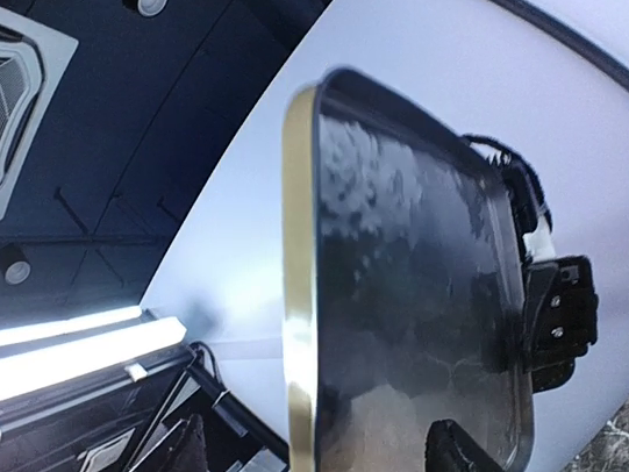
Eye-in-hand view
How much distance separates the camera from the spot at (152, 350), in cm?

72.3 cm

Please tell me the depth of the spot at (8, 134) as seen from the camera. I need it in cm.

133.4 cm

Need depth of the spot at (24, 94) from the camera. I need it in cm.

130.2 cm

